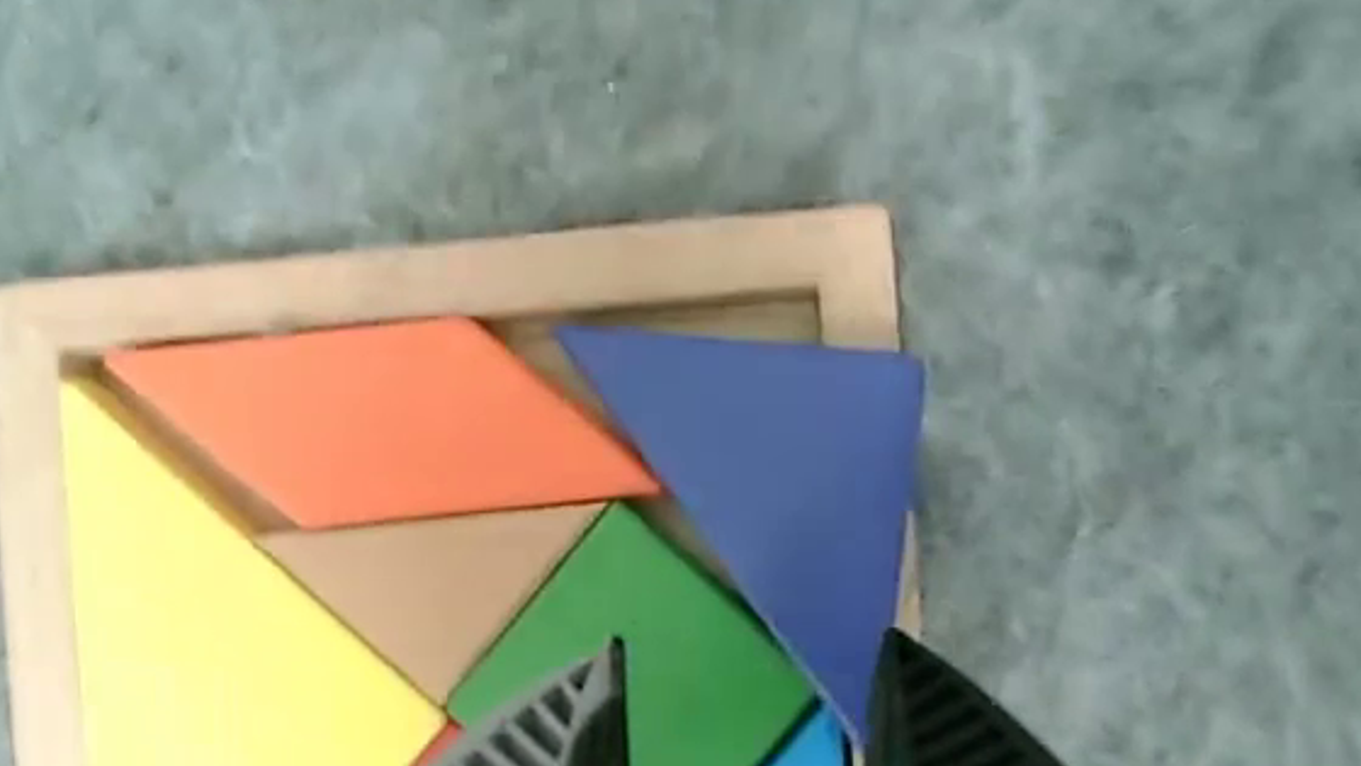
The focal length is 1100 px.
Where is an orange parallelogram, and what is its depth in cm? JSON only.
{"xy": [370, 414], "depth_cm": 14.2}
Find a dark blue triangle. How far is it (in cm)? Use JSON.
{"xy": [771, 463], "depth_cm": 13.9}
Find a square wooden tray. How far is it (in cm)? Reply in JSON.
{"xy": [467, 280], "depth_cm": 14.4}
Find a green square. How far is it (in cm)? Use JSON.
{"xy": [650, 657], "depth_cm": 14.0}
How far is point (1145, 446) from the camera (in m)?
0.144
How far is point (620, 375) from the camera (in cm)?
14.2
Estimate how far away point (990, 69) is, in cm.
14.4
